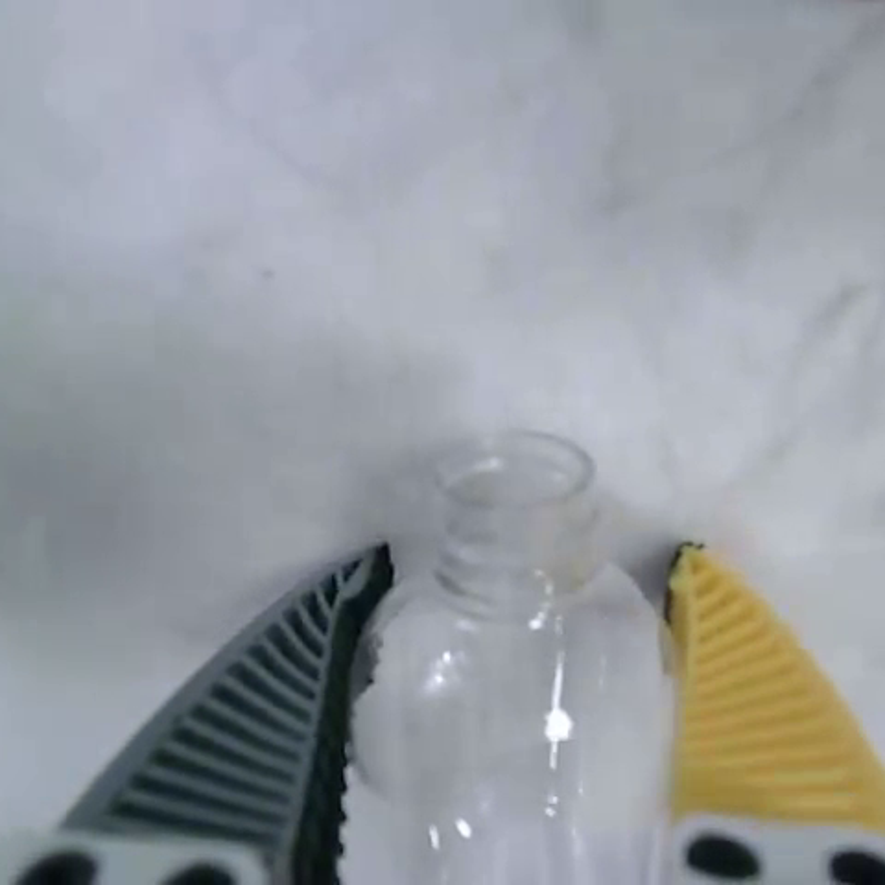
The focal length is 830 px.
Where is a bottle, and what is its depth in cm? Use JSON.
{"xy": [513, 686], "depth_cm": 10.5}
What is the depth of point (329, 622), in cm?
10.8
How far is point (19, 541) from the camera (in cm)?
13.1
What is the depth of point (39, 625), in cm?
13.8
